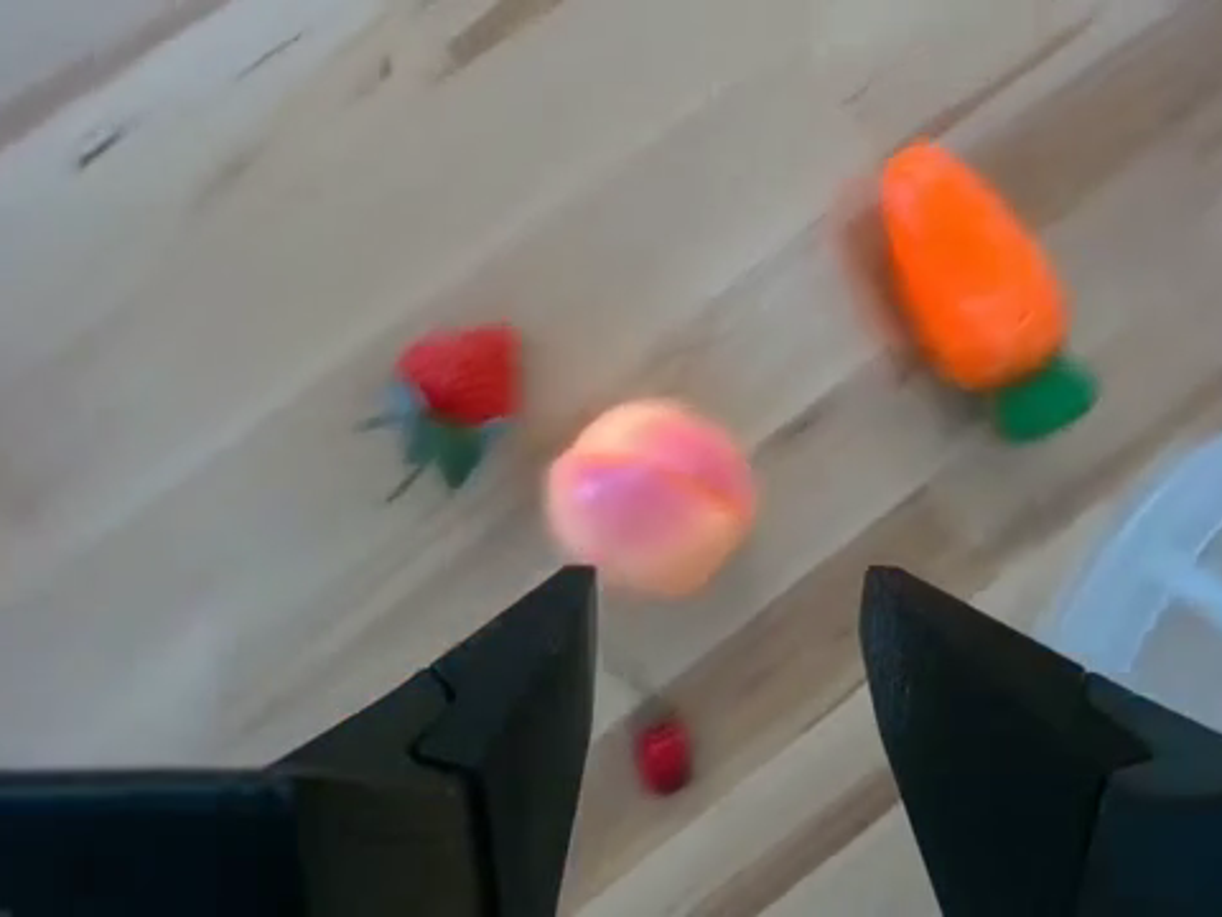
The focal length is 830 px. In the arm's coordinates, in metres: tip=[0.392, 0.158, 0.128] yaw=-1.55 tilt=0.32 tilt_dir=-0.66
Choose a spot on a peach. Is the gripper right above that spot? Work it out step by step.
Peach: pixel (653, 497)
Going straight down, the gripper lands at: (634, 507)
Gap right in the picture ≈ 0.004 m
Gap up in the picture ≈ 0.003 m
Picture right, in the arm's axes = (cos(yaw), sin(yaw)) = (cos(-1.55), sin(-1.55)) = (0.021, -1.000)
Picture up, in the arm's axes = (-sin(yaw), cos(yaw)) = (1.000, 0.021)
Move = gap right × picture right + gap up × picture up = 0.004 × (0.021, -1.000) + 0.003 × (1.000, 0.021) = (0.003, -0.004) m
New position = tip + move = (0.392, 0.158) + (0.003, -0.004) = (0.395, 0.154) m
Distance to move = √(0.003² + (-0.004)²) = 0.005 m
Lined up (within 0.02 m)? 0.005 < 0.02, so yes
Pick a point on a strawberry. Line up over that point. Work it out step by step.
Strawberry: pixel (456, 380)
Going straight down, the gripper lands at: (634, 507)
Gap right in the picture ≈ -0.042 m
Gap up in the picture ≈ 0.031 m
Picture right, in the arm's axes = (cos(yaw), sin(yaw)) = (cos(-1.55), sin(-1.55)) = (0.021, -1.000)
Picture up, in the arm's axes = (-sin(yaw), cos(yaw)) = (1.000, 0.021)
Move = gap right × picture right + gap up × picture up = -0.042 × (0.021, -1.000) + 0.031 × (1.000, 0.021) = (0.030, 0.043) m
New position = tip + move = (0.392, 0.158) + (0.030, 0.043) = (0.422, 0.201) m
Distance to move = √(0.030² + 0.043²) = 0.052 m
Already lined up (within 0.02 m)? 0.052 ≥ 0.02, so no
